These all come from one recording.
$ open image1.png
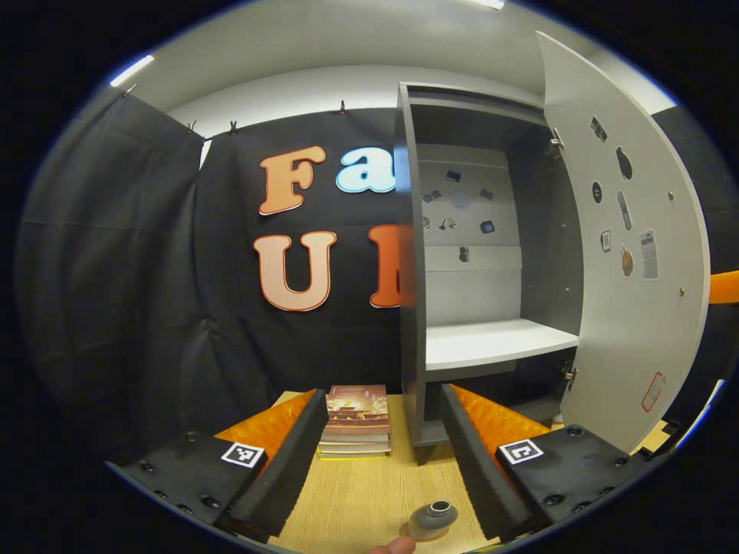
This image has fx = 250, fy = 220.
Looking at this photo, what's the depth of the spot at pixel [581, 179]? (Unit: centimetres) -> approximately 33.2 cm
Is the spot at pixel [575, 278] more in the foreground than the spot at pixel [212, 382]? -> yes
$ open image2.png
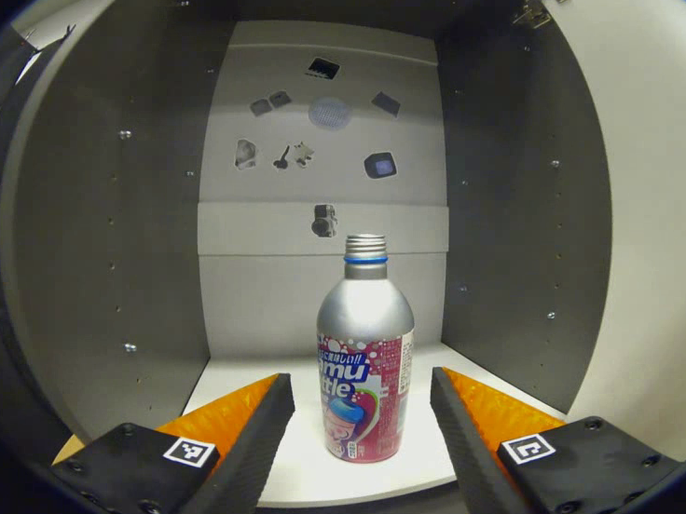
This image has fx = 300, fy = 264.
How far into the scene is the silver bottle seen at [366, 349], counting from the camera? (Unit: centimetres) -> approximately 17.1 cm
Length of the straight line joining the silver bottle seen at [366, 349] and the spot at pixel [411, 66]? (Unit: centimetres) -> approximately 52.3 cm
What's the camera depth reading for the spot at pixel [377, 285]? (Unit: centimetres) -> approximately 17.9 cm
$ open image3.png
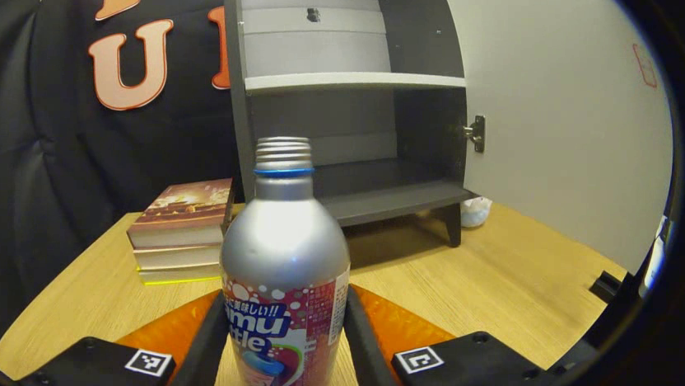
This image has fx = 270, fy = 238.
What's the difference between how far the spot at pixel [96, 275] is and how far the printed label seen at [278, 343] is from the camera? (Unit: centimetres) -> approximately 25.0 cm
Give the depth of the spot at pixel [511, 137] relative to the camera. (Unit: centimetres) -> approximately 31.2 cm
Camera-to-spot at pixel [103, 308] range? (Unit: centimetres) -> approximately 27.0 cm
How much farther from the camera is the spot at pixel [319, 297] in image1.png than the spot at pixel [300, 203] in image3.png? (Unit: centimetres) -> 80.7 cm
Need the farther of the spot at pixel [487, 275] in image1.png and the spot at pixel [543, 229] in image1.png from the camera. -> the spot at pixel [487, 275] in image1.png
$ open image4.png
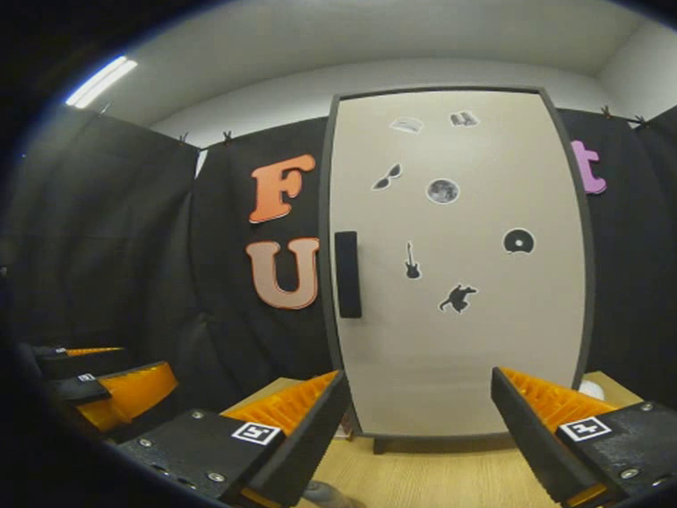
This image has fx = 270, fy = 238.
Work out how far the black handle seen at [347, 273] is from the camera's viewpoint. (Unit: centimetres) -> approximately 31.9 cm
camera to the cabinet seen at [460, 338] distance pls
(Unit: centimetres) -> approximately 27.6 cm
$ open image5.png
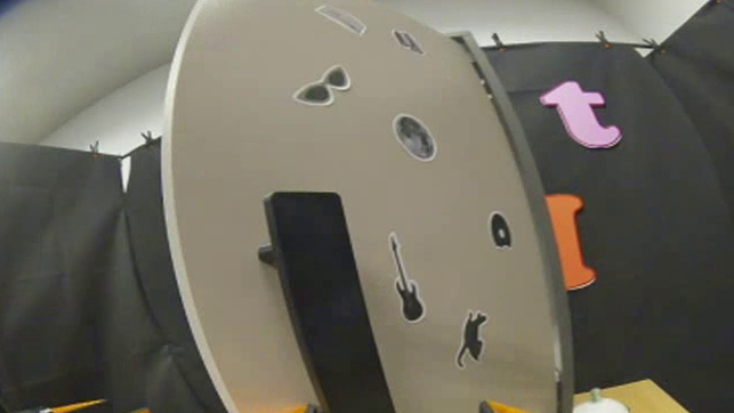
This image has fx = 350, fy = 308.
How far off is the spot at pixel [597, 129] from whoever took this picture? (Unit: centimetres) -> approximately 68.7 cm
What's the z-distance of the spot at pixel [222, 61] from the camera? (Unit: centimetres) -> approximately 15.9 cm
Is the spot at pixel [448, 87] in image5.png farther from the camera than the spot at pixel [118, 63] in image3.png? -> no
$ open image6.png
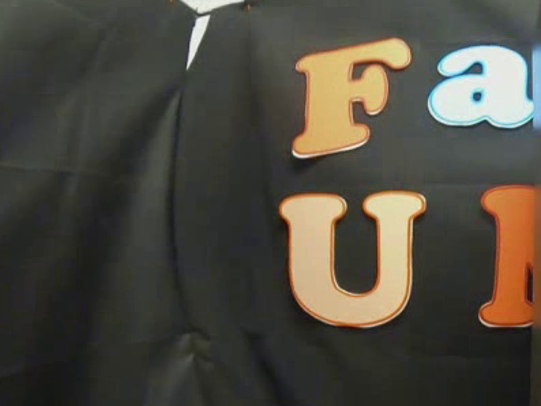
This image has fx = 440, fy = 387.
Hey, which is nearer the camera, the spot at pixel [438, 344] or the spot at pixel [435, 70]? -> the spot at pixel [438, 344]
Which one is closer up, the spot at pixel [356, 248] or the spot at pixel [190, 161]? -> the spot at pixel [356, 248]
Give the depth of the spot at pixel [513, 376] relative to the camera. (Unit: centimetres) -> approximately 73.3 cm
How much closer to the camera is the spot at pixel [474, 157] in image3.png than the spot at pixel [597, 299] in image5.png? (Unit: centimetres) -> 24.5 cm
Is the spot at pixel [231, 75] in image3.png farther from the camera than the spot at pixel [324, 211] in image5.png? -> yes
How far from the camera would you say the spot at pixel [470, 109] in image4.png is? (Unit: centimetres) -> approximately 29.0 cm
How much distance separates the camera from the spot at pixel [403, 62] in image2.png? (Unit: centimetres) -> approximately 42.1 cm
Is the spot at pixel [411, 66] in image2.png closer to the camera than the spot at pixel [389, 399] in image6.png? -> yes
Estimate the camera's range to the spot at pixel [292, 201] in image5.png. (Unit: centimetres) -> approximately 13.5 cm
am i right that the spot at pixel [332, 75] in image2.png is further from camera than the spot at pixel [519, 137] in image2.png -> yes
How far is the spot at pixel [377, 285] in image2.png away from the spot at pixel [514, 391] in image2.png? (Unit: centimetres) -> approximately 24.9 cm
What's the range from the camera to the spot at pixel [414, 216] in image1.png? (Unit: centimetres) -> approximately 38.8 cm
